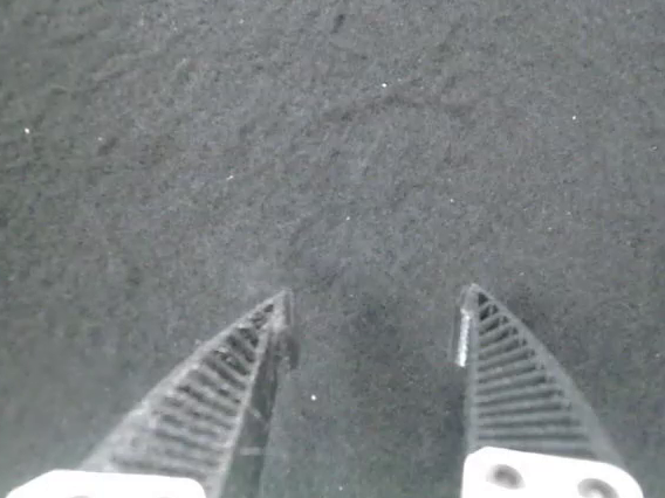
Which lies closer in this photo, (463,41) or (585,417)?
(585,417)

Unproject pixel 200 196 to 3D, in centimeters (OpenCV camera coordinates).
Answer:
(-3.8, -1.5, 15.5)

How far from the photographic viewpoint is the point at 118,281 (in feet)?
0.50

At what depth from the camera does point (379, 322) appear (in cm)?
15.3

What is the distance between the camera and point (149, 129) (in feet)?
0.51

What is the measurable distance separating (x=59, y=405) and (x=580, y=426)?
13.2cm

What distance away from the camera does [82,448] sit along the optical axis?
14.8cm

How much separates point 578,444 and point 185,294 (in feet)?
0.35

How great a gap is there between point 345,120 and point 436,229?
1.66 inches

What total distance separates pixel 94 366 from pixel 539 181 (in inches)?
5.45

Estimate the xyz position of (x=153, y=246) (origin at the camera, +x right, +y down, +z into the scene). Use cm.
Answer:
(-5.1, -0.1, 15.3)

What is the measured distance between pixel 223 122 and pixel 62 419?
9.4cm

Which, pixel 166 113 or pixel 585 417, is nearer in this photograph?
pixel 585 417

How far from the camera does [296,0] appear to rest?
6.35 inches

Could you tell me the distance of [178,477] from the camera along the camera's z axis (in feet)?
0.26

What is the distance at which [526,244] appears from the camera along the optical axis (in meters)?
0.16

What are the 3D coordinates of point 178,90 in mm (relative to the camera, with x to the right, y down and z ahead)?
(-46, -47, 158)

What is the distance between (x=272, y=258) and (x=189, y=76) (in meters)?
0.06

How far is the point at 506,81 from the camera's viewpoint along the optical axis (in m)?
0.16

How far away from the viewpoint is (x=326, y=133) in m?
0.16
